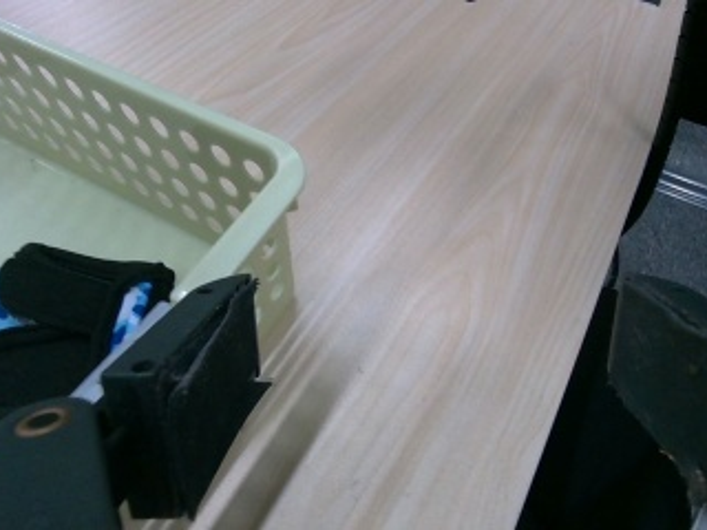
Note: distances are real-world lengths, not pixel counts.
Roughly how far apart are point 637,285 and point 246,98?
0.28m

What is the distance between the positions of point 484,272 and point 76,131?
0.20 meters

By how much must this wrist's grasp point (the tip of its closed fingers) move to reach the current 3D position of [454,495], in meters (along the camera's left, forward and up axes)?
(-0.018, 0.064, -0.079)

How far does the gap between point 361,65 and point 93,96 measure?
0.19m

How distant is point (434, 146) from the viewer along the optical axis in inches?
11.38

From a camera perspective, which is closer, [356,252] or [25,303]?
[25,303]

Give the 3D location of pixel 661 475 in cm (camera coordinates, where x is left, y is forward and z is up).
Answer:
(-18.8, 27.5, -12.9)

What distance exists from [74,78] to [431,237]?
170 mm

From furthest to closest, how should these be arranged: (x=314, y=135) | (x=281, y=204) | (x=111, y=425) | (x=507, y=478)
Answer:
1. (x=314, y=135)
2. (x=507, y=478)
3. (x=281, y=204)
4. (x=111, y=425)

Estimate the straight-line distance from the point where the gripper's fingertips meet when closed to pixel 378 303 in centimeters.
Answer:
11.3

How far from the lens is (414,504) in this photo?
0.17 m

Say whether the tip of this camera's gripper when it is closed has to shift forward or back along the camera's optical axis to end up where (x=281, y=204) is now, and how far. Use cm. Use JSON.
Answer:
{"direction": "forward", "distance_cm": 3.7}

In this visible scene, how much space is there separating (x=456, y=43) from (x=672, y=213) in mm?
1194

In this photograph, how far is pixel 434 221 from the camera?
25.4 centimetres

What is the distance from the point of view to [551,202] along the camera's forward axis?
0.863 feet

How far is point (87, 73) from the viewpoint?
0.638 feet

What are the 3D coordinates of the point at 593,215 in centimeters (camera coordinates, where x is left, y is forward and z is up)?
(-13.5, 25.7, 2.8)

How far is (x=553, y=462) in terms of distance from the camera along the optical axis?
0.29 m

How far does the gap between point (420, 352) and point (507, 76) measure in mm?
229

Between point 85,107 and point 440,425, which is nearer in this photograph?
point 440,425

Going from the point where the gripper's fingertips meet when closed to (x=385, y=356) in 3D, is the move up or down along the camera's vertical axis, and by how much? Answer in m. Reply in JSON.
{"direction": "down", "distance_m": 0.032}

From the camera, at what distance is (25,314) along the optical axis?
0.624ft

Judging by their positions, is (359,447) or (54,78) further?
(54,78)

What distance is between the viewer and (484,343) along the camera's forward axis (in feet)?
0.70

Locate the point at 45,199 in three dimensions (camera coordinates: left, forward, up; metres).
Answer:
(0.157, 0.260, 0.033)

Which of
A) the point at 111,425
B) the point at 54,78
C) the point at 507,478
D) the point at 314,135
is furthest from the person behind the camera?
the point at 314,135

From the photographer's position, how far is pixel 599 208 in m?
0.26
